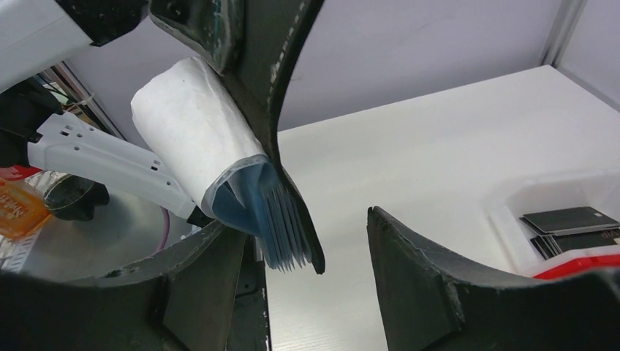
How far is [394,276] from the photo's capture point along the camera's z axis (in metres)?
0.10

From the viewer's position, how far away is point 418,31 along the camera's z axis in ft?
2.15

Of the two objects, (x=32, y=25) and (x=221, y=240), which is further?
(x=32, y=25)

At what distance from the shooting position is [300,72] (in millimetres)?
685

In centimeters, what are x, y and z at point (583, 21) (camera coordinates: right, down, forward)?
(56.4, -31.8, 64.4)

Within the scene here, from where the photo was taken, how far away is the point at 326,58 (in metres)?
0.67

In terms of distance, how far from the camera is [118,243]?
0.60m

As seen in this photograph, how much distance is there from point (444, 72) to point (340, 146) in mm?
320

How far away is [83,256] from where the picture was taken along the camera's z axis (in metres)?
0.59

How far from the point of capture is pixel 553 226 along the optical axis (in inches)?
17.44

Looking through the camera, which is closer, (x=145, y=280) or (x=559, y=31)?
(x=145, y=280)

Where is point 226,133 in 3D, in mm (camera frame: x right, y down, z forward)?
(-29, -15, 110)

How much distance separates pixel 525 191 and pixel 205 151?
0.48m

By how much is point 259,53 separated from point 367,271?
43.2cm

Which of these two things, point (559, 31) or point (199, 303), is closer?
point (199, 303)

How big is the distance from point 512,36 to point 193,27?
2.594ft

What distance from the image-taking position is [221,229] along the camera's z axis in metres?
0.11
